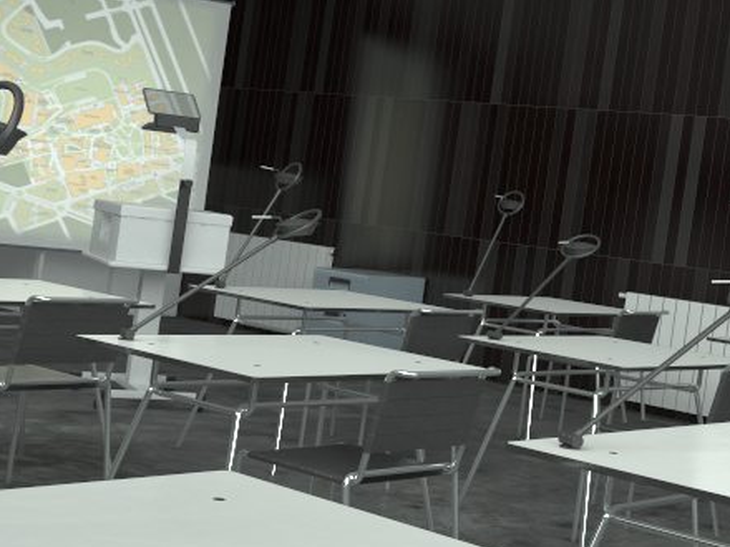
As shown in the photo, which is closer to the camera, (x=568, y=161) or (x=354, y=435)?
(x=354, y=435)

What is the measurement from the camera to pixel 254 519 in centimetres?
203

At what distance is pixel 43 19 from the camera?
31.9ft

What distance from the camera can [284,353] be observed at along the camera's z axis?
3.99 m

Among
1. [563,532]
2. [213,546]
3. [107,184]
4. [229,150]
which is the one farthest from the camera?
[229,150]

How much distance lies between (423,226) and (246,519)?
773 cm

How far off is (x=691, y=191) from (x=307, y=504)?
21.4 ft

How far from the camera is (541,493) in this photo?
19.1ft

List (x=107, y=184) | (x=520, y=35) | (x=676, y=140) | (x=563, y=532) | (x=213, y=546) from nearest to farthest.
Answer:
(x=213, y=546) → (x=563, y=532) → (x=676, y=140) → (x=520, y=35) → (x=107, y=184)

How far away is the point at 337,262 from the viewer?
1024 centimetres

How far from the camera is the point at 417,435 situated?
3.69m

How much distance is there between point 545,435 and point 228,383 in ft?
11.5

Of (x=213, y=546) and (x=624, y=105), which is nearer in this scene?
(x=213, y=546)

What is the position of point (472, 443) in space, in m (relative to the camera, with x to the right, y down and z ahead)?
(0.50, 0.79, 6.85)

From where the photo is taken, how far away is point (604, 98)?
8.78m

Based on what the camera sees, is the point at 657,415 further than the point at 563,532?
Yes

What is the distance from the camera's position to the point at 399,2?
10.00 meters

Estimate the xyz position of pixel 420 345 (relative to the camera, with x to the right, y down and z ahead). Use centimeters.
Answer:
(21, 27, 564)

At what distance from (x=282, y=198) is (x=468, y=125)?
1.75 meters

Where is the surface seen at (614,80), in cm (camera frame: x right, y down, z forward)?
(150, -116, 873)

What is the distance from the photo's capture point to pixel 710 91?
8272 millimetres

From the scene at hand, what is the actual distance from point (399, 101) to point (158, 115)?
10.6ft

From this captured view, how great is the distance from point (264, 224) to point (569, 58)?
283 cm
